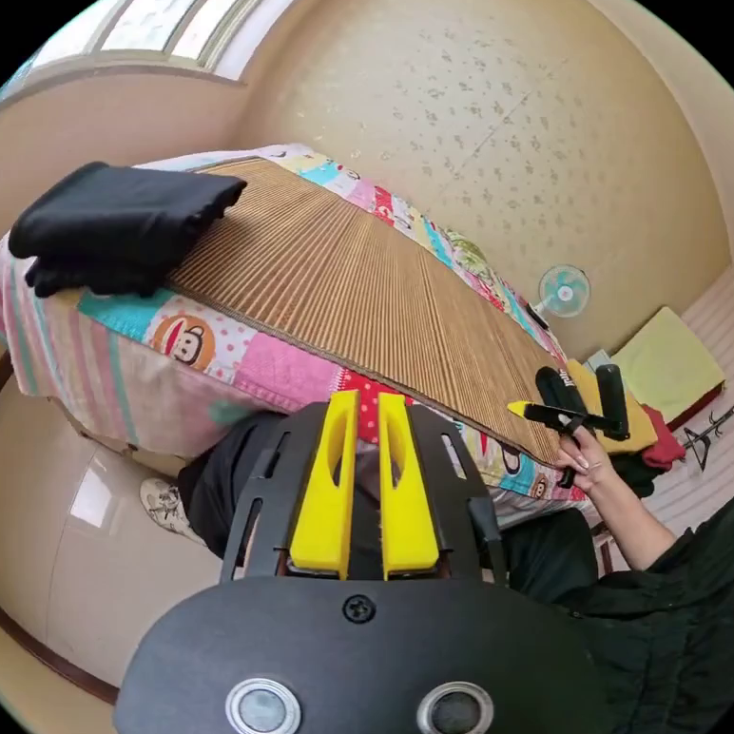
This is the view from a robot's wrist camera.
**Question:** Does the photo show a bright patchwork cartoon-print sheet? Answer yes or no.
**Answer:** yes

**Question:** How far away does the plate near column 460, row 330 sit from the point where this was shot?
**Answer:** not found

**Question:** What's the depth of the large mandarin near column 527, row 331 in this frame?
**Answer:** not in frame

